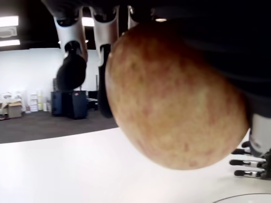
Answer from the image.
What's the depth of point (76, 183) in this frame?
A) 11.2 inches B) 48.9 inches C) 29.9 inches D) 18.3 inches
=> A
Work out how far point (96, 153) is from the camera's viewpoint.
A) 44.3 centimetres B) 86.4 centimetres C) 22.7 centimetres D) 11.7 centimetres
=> A
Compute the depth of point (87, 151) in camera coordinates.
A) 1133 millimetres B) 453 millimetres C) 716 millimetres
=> B
